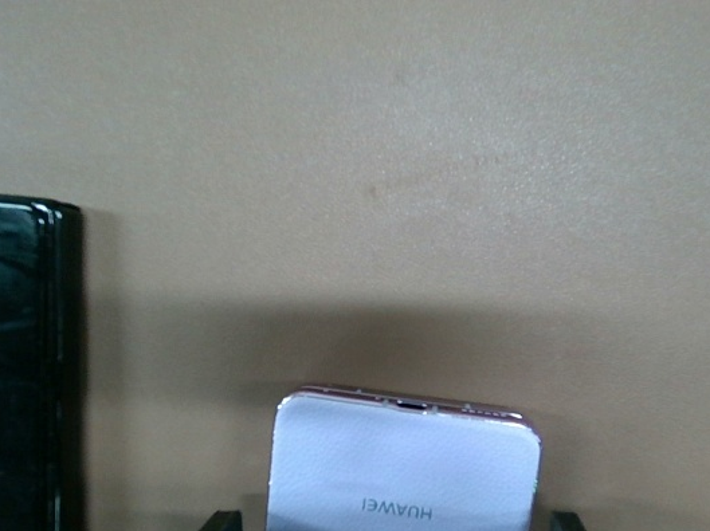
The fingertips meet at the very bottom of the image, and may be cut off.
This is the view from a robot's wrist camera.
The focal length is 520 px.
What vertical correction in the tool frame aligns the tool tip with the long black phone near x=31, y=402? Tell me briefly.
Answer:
4.3 cm up in the wrist view.
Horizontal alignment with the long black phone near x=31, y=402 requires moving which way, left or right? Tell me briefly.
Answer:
My answer: left.
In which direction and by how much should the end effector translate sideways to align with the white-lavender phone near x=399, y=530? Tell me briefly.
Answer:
Approximately 0.2 cm to the right.
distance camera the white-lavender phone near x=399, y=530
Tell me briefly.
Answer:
Around 14.7 cm.
